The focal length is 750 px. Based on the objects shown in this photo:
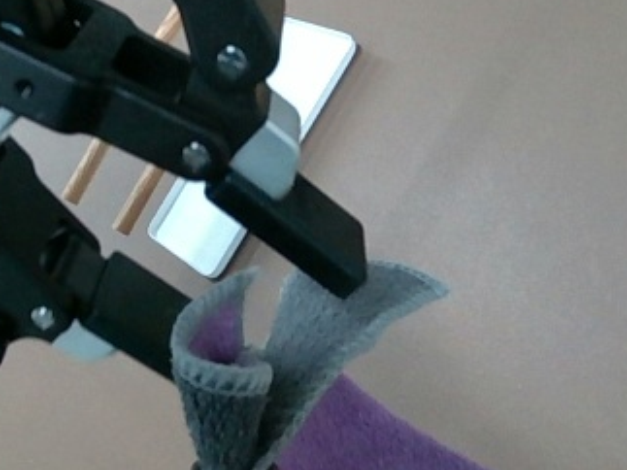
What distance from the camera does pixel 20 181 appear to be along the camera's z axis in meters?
0.177

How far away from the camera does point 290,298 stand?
18.7 centimetres

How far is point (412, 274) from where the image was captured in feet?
0.605

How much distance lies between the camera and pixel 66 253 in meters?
0.187

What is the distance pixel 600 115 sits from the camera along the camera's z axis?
49.3cm

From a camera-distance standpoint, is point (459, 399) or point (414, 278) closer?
point (414, 278)

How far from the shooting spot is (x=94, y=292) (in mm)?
189

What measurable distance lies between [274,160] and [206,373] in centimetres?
4.9

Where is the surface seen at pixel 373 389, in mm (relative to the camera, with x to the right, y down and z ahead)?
(41, 105, 516)

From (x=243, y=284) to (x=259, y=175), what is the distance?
4.1 cm

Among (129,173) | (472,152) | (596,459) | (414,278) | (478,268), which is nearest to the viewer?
(414,278)

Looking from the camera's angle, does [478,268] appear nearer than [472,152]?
Yes

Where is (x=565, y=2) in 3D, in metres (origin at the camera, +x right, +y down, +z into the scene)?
(0.179, -0.165, 0.536)

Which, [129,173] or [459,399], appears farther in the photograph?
[129,173]

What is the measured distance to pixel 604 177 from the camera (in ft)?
1.565

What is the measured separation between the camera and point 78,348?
18.9 cm

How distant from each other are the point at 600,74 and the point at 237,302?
398mm

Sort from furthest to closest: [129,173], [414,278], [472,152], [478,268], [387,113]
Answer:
[129,173]
[387,113]
[472,152]
[478,268]
[414,278]

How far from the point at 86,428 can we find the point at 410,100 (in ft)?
1.296

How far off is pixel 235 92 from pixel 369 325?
6.3 centimetres

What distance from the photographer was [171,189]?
2.247 ft

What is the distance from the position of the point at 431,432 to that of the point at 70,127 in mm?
393

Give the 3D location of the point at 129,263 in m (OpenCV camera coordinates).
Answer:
(-0.050, 0.008, 0.202)
